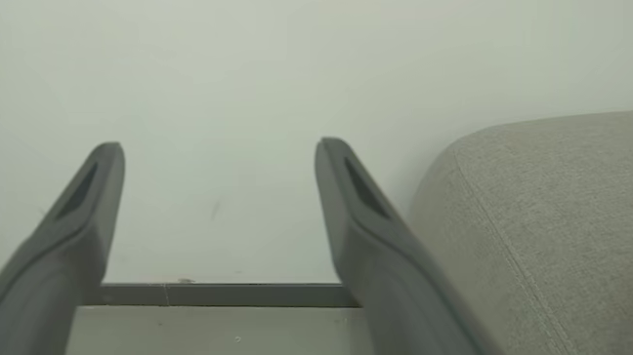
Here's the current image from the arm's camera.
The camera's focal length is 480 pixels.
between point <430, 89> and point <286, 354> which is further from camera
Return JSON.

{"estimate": "point <286, 354>"}

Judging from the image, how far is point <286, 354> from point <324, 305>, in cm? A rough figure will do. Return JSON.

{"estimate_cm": 9}

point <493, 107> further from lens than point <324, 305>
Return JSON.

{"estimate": false}

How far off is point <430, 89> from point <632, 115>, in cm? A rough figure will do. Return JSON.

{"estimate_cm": 18}

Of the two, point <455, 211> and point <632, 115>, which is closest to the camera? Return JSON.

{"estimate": "point <455, 211>"}

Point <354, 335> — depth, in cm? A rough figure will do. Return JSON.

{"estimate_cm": 72}

